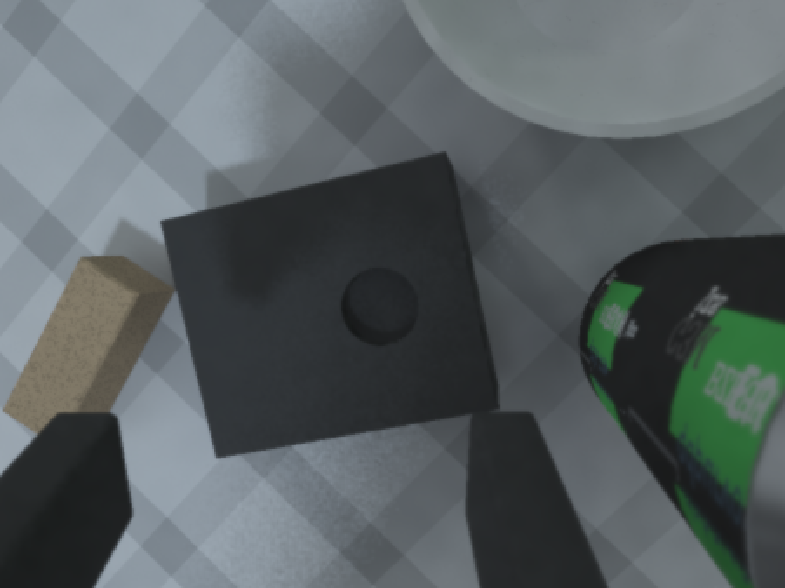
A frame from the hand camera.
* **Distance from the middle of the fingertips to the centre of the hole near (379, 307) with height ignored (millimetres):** 22
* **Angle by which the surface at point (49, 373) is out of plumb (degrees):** 90
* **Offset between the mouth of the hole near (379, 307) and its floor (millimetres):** 6
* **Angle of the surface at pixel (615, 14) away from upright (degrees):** 90
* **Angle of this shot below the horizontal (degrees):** 81
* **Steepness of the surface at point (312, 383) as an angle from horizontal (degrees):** 0
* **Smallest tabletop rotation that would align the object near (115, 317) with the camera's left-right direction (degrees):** 59
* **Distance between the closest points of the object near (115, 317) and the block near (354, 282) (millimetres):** 14
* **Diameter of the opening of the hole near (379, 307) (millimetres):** 19
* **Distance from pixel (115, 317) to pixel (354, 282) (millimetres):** 67
